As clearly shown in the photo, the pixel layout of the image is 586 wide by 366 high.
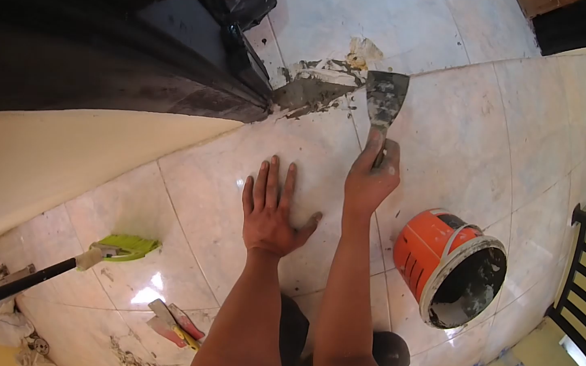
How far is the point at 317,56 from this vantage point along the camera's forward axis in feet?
1.331

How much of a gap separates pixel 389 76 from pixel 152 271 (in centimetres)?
66.5

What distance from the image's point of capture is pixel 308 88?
0.421 meters

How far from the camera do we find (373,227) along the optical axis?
0.490 meters

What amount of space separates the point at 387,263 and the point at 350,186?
0.248m

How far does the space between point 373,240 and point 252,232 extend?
0.247m

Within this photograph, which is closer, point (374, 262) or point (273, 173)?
point (273, 173)

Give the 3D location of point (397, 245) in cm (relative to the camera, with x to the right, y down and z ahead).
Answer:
(22.0, 13.4, 48.6)

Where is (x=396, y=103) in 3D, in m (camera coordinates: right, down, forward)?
(0.168, -0.127, 0.366)

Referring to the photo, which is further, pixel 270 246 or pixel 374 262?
pixel 374 262

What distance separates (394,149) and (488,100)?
1.043 ft

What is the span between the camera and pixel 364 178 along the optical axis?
0.358 meters

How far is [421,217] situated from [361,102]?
261 mm

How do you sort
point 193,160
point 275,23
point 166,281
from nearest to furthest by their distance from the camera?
point 275,23, point 193,160, point 166,281

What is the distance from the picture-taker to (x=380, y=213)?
482 mm

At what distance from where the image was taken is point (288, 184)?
0.453m

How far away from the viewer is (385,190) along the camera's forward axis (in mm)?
361

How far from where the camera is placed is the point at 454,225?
38.3 cm

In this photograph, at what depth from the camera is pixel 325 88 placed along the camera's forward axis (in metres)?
0.421

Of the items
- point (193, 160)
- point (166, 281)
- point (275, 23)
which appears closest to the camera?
point (275, 23)

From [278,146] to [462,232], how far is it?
364 mm

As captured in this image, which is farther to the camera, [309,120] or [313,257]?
[313,257]

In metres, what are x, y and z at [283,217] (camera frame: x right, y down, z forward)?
(-0.017, 0.063, 0.452)
